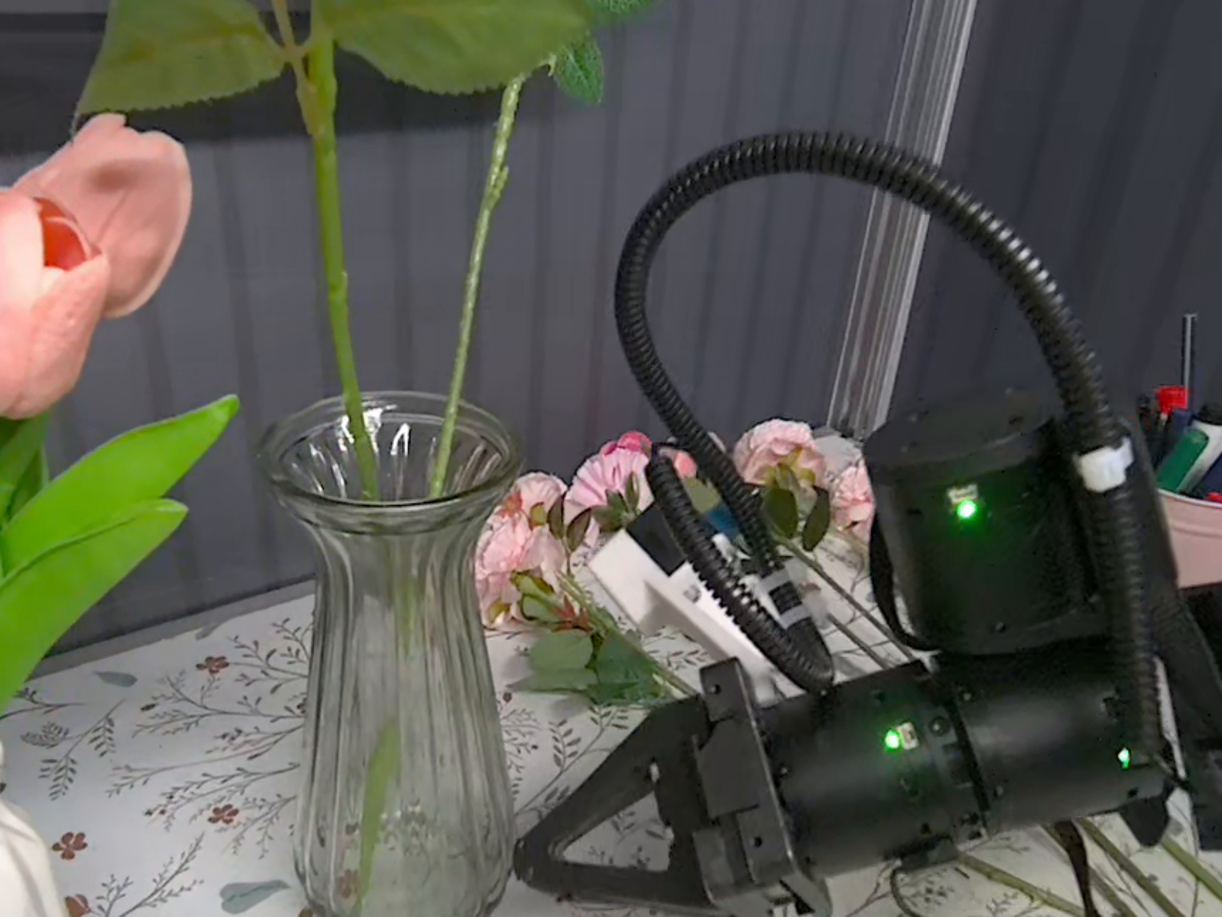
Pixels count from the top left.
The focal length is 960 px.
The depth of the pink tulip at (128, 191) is 21.7 cm.
